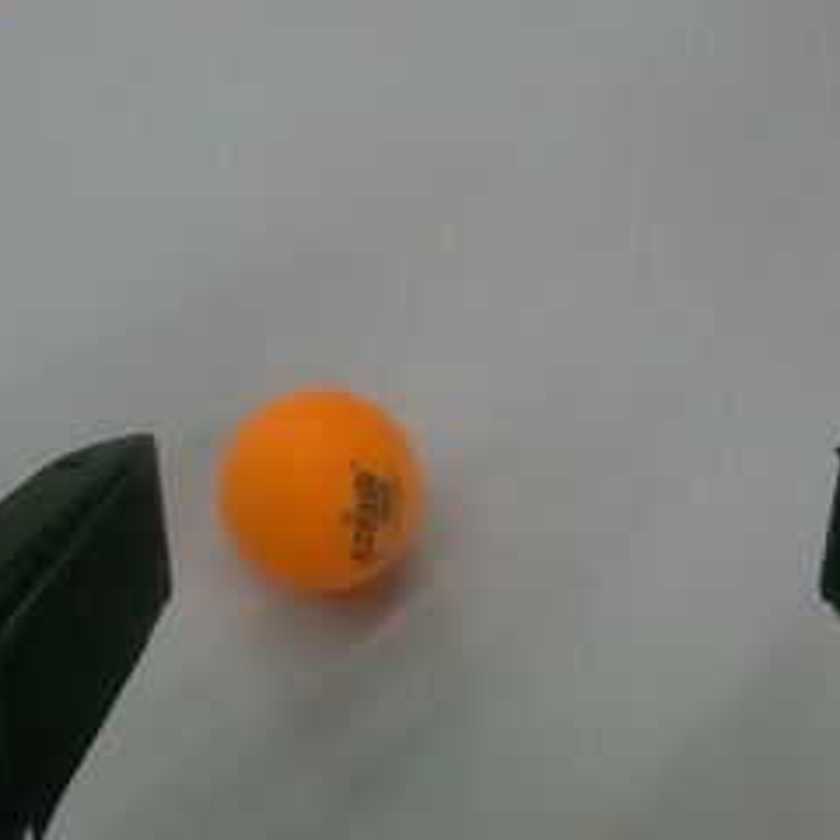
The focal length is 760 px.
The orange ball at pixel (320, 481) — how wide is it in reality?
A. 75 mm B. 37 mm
B
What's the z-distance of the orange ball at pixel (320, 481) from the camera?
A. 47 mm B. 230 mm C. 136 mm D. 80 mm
C
